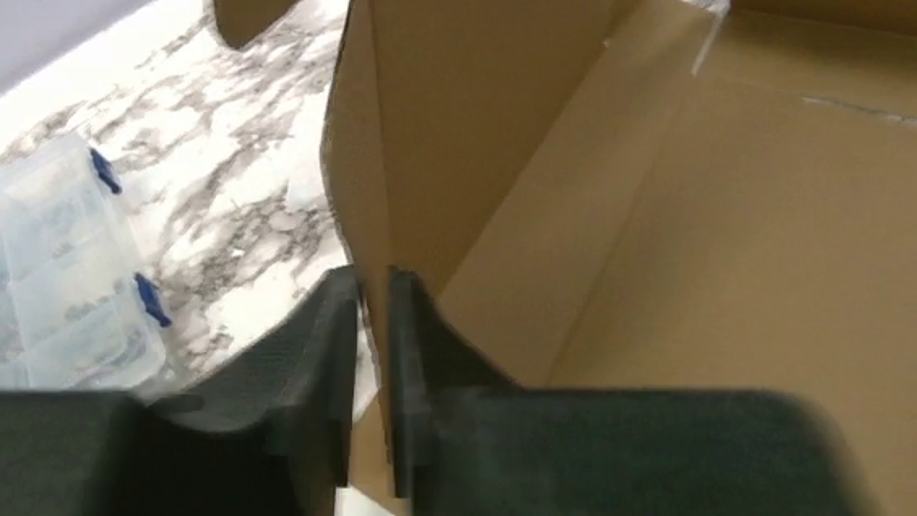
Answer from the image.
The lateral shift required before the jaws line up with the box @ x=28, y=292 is twenty-one centimetres to the left.
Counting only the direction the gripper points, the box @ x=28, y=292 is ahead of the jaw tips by eleven centimetres.
